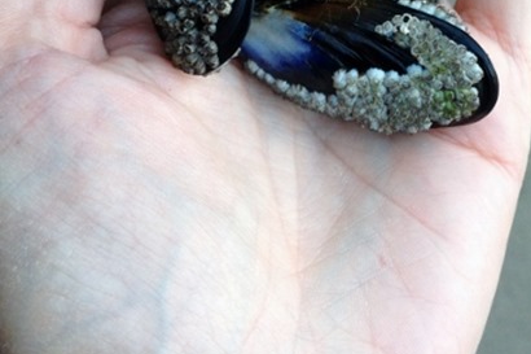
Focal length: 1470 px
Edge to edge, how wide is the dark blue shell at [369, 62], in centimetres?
Around 2.3 cm
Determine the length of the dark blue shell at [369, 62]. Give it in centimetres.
Around 4.7 cm
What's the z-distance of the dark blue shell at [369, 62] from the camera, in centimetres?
Around 27.0 cm
